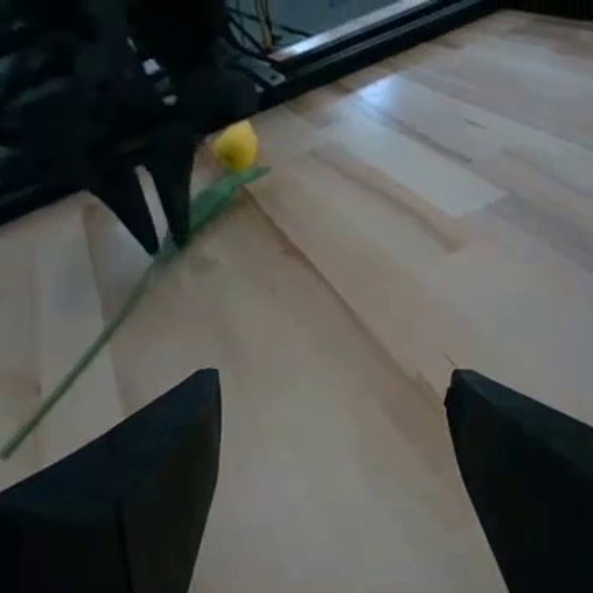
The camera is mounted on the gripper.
Question: Please estimate the fingertips' distance from the yellow tulip @ (236, 147). Answer in metres. No need to be exact.
Answer: 0.38 meters.

